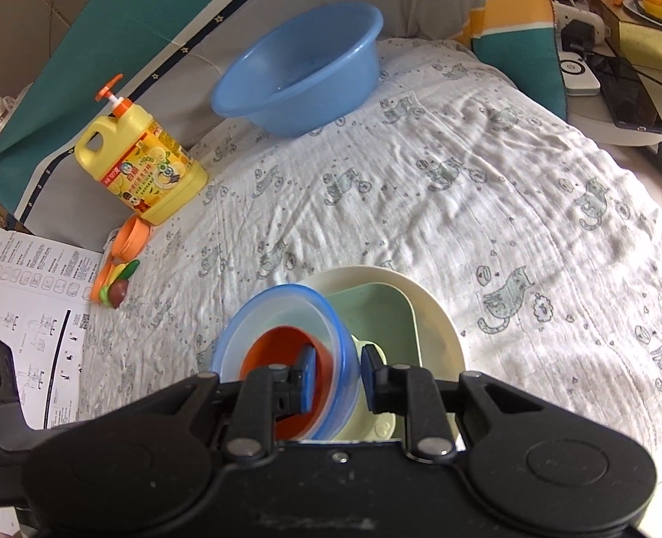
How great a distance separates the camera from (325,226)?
0.316 meters

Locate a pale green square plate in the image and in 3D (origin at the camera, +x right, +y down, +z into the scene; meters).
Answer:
(379, 317), at (0.034, 0.034, 0.226)

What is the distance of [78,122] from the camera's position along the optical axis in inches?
20.19

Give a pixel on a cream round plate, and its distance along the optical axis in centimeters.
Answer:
[440,317], 19.4 centimeters

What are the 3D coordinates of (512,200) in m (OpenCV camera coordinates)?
(0.145, -0.055, 0.227)

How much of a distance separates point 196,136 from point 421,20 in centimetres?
47.6

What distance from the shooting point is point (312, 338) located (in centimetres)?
15.2

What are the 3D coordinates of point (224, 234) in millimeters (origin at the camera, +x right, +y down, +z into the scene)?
(-139, -45, 408)

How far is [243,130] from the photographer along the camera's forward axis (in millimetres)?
520

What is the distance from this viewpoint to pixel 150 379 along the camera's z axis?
0.345m

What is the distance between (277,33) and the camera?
448mm

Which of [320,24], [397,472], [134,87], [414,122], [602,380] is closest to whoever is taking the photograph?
[397,472]

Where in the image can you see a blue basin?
[300, 77]

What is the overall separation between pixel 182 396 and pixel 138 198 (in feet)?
1.736

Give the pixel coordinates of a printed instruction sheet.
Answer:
(25, 317)

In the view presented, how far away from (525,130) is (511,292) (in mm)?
173

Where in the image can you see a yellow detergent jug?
[140,168]

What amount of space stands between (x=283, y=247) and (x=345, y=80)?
0.707ft

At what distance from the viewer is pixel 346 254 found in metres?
0.285

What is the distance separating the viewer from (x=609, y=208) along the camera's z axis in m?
0.180

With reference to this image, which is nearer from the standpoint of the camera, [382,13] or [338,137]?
[338,137]

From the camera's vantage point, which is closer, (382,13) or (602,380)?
(602,380)
